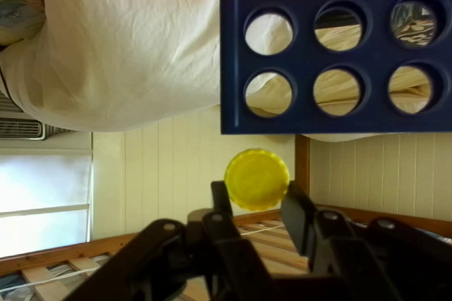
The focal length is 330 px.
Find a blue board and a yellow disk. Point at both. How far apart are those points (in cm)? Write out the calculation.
Blue board: pixel (448, 58), depth ≈ 15.3 cm
Yellow disk: pixel (256, 175), depth ≈ 16.2 cm
Gap in the image plane ≈ 10.4 cm
Depth gap = 16.2 - 15.3 = 0.9 cm
Distance = √(gap in the image plane² + depth gap²) = √(10.4² + 0.9²) = 10.4 cm
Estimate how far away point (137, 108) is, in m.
0.50
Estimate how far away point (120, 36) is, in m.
0.39
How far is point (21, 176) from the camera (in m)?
1.06
